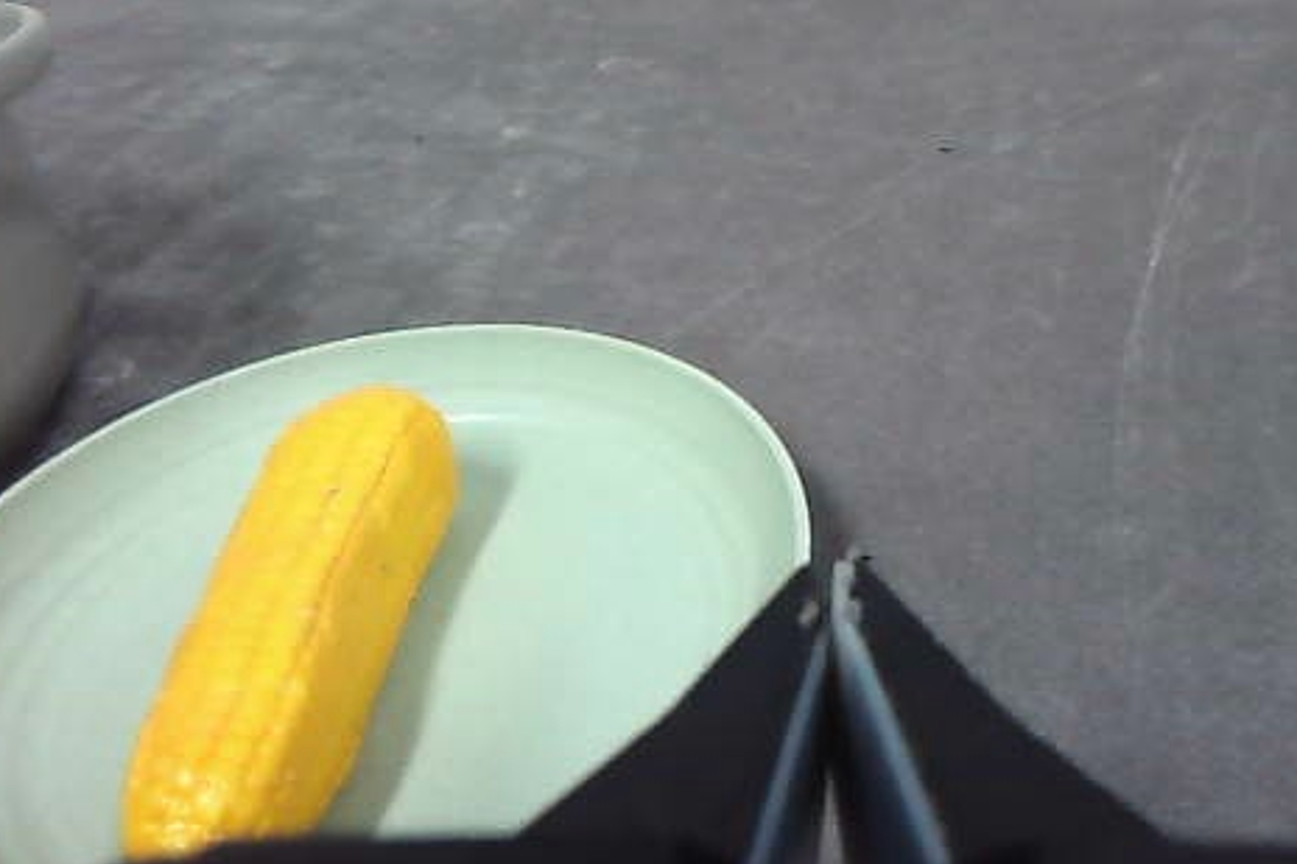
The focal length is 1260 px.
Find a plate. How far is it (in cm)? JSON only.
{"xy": [633, 515], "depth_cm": 32.1}
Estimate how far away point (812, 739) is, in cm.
10.9
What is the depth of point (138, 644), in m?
0.292
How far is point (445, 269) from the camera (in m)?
0.447
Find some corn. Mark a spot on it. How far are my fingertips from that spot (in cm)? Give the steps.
Where the fingertips would meet: pixel (831, 594), depth ≈ 13.4 cm
Corn: pixel (247, 745), depth ≈ 22.8 cm
Ahead = object depth - fingertip depth = 22.8 - 13.4 = 9.4 cm
Right of the fingertips ≈ -10.5 cm
Down from the fingertips ≈ 4.5 cm
Straight-line distance = √(ahead² + right² + down²) = √(9.4² + (-10.5)² + 4.5²) = 14.8 cm
